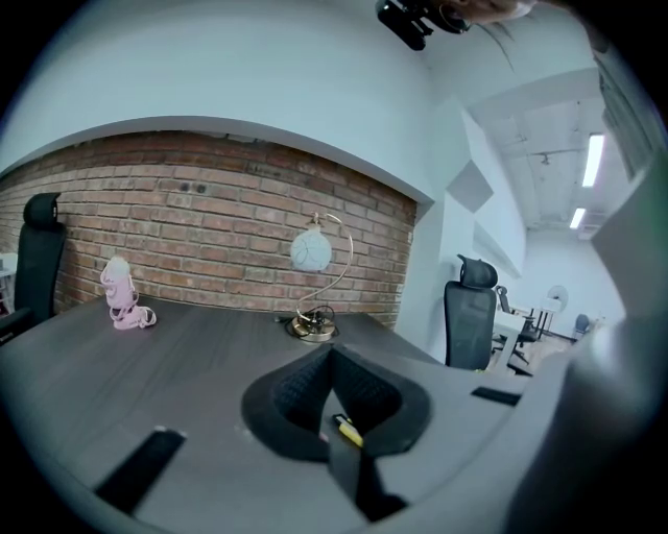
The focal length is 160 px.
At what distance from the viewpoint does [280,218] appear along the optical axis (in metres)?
0.583

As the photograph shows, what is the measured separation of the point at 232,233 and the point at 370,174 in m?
0.624

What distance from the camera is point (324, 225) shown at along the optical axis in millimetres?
657

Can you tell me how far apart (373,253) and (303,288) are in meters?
0.383

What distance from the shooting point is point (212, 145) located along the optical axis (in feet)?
1.406

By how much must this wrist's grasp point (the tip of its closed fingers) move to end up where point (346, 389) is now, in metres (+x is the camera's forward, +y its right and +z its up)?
(-0.026, 0.000, -0.023)

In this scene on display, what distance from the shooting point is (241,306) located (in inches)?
22.02

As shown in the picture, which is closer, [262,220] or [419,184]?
[262,220]

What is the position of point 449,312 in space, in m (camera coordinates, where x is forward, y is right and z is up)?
(0.602, 0.519, -0.202)

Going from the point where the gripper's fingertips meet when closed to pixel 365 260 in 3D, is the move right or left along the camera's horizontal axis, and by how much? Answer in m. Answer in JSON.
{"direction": "right", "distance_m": 0.149}

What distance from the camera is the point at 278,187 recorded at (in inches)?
22.11

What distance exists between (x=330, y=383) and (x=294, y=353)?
1.094 ft

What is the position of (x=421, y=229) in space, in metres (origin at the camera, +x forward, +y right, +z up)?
(0.821, 0.498, 0.216)

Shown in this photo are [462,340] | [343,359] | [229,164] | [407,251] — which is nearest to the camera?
[343,359]

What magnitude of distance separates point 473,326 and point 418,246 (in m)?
0.531

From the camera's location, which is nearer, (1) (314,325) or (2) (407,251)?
(1) (314,325)

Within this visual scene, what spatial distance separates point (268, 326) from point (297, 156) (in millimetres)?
670

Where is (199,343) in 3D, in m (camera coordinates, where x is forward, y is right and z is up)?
(0.302, -0.336, -0.191)

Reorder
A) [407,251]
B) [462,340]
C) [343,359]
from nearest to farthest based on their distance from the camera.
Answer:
[343,359]
[462,340]
[407,251]

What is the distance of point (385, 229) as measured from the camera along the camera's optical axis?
0.791 meters

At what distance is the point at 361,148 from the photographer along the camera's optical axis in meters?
0.530

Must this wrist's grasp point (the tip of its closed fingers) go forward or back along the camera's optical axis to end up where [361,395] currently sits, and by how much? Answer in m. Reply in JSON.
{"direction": "back", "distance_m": 0.037}

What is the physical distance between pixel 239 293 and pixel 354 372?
60.6cm

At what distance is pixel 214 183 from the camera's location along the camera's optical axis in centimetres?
46.3

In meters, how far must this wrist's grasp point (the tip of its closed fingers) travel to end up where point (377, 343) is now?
0.457

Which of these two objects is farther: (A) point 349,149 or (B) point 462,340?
(B) point 462,340

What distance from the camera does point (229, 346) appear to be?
0.332 m
